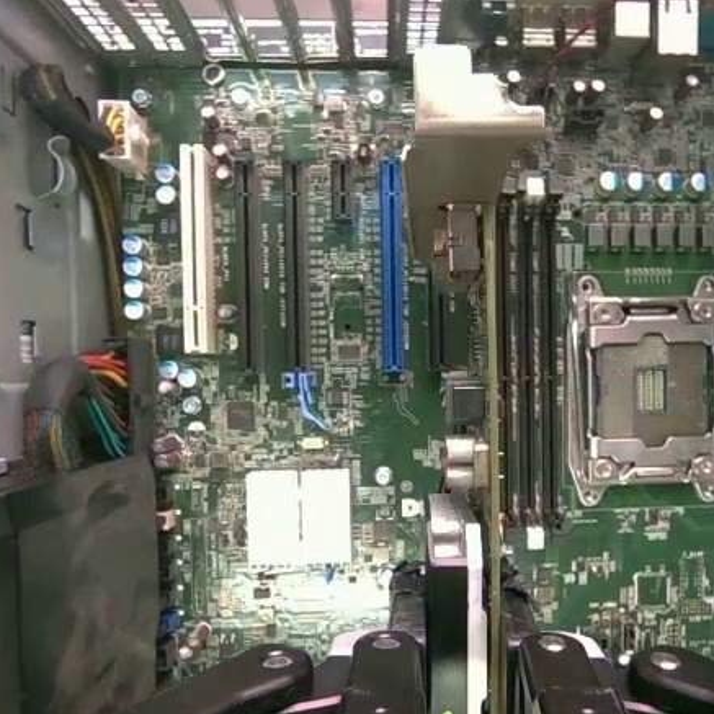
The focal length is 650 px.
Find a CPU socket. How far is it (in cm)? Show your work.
Location: (647, 360)
Edges: (647, 298), (650, 483)
Apparent size = √((650 - 647)² + (483 - 298)²) = 185 px
True size ≈ 8.3 cm
Depth = focal length × true size / apparent size = 650 × 8.3 / 185 = 29.2 cm
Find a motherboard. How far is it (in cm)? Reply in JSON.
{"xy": [324, 360], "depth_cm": 28.2}
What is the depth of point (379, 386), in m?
0.28
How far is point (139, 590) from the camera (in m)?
0.24
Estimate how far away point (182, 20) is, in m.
0.24
